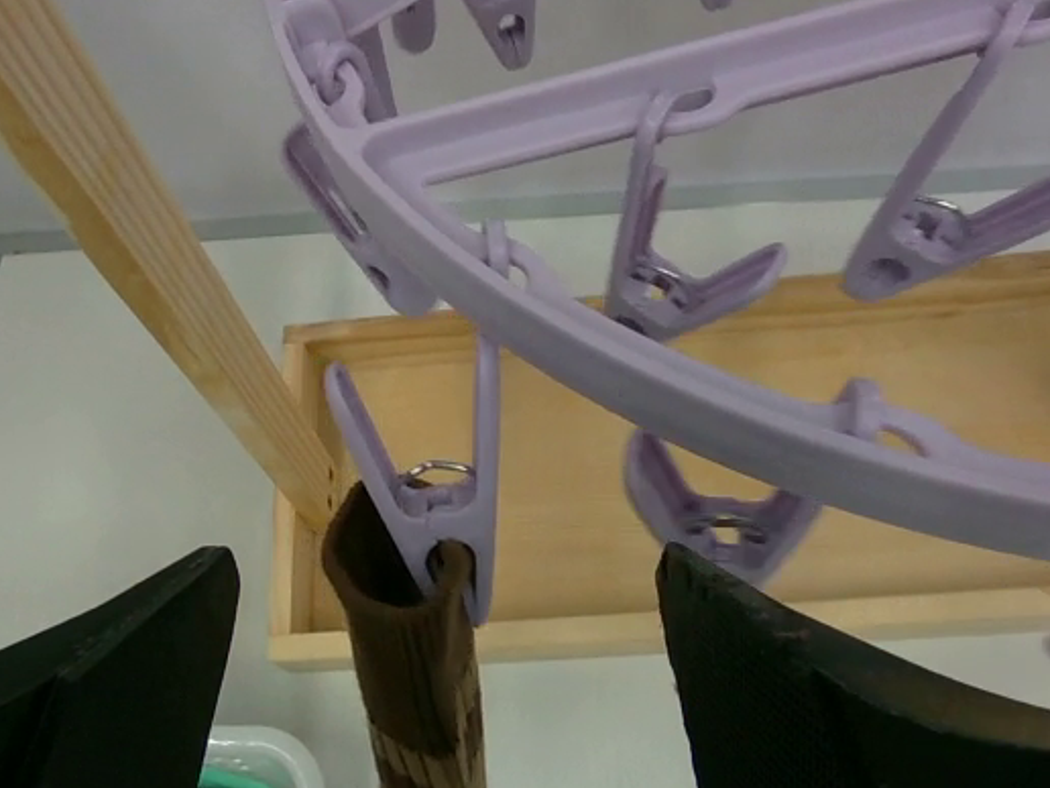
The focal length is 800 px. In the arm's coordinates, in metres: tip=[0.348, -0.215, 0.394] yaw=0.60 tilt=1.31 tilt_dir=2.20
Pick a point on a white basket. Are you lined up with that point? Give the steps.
White basket: at (267, 756)
Spot straight below the gripper: (504, 756)
Offset right in the picture: about -0.119 m
Offset up in the picture: about -0.009 m
Picture right, in the arm's axes = (cos(yaw), sin(yaw)) = (cos(0.60), sin(0.60)) = (0.825, 0.565)
Picture up, in the arm's axes = (-sin(yaw), cos(yaw)) = (-0.565, 0.825)
Move = offset right * picture right + offset up * picture up = -0.119 * (0.825, 0.565) + (-0.009) * (-0.565, 0.825) = (-0.093, -0.075) m
Goal = tip + move = (0.348, -0.215) + (-0.093, -0.075) = (0.255, -0.290) m
Distance to move = sqrt((-0.093)^2 + (-0.075)^2) = 0.119 m
Lined up (within 0.02 m)? 0.119 >= 0.02, so no
